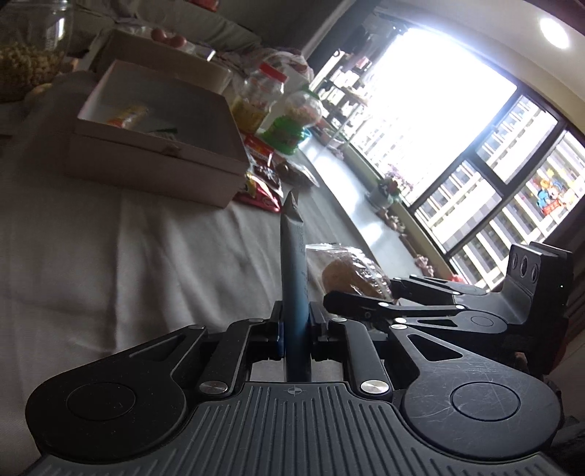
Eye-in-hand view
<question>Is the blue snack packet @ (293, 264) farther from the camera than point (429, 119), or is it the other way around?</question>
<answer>Point (429, 119).</answer>
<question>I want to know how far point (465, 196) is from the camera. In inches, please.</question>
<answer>96.6 inches.</answer>
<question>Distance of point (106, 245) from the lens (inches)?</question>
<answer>7.3 inches.</answer>
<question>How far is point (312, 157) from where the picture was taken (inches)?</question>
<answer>107.1 inches.</answer>
